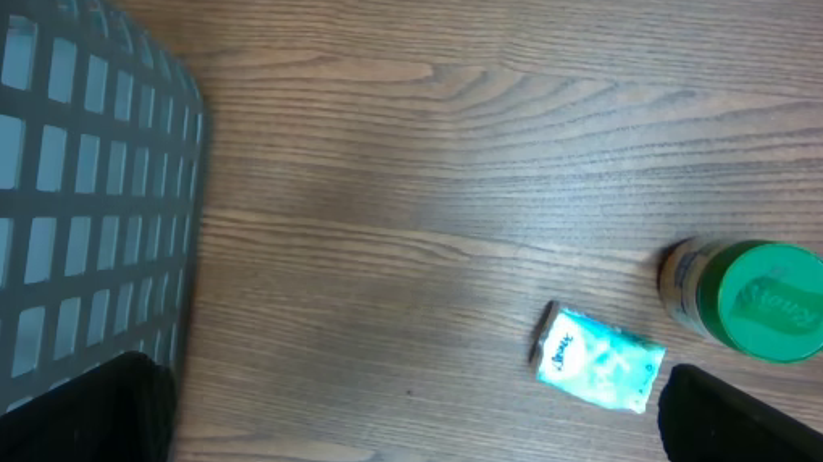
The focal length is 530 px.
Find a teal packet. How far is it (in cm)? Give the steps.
Location: (594, 361)
Endpoints: (539, 338), (652, 385)
Span in the image = √((652 - 539)² + (385 - 338)²) = 122 px
True span ≈ 7.7 cm
Depth = focal length · true span / span in the image = 530 · 7.7 / 122 = 33.5 cm
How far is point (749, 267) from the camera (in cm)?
28.4
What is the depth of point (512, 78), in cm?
38.1
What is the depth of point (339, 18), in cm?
39.2
